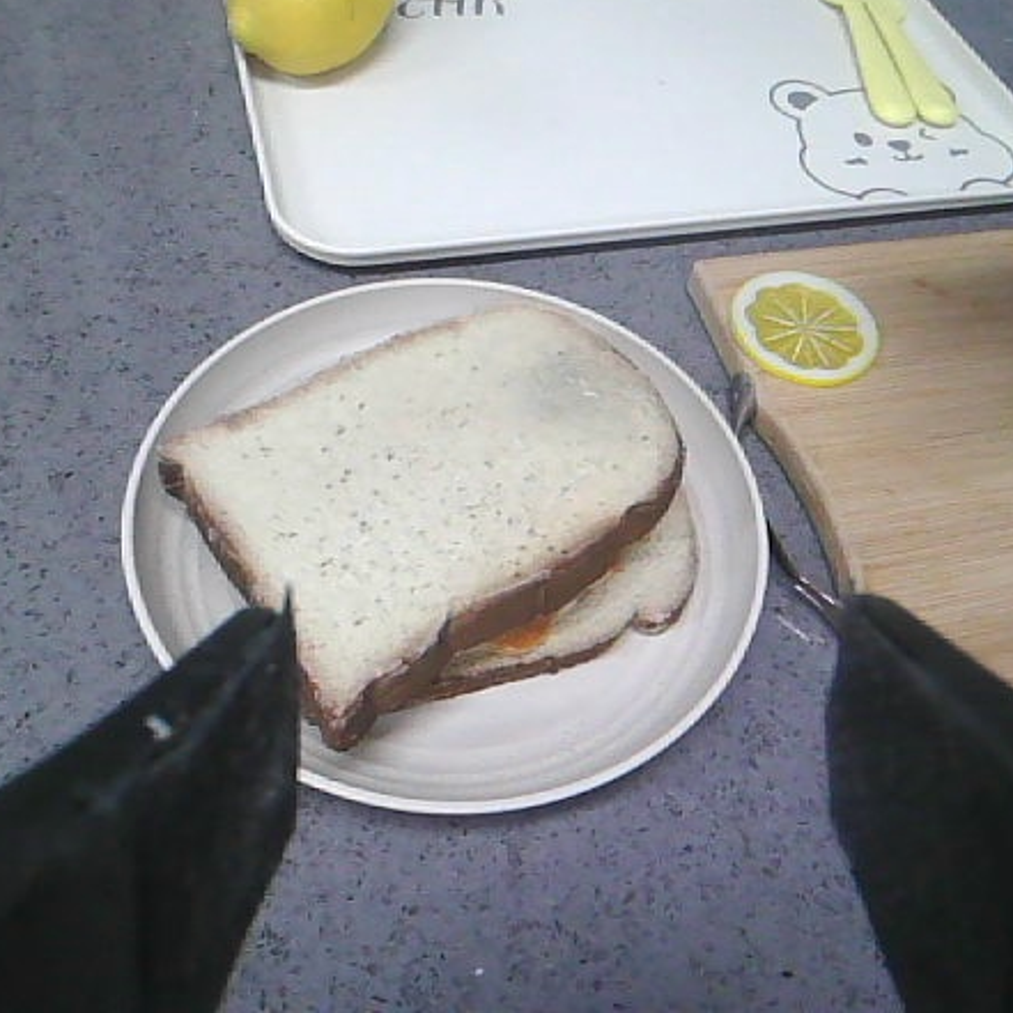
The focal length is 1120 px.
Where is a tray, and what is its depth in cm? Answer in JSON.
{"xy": [607, 72], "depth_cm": 56.6}
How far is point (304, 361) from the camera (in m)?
0.398
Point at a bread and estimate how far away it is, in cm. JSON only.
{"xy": [437, 490], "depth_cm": 32.7}
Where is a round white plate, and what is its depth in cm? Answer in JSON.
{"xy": [529, 743], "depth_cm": 32.8}
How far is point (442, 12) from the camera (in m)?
0.579
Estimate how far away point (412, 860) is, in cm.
30.7
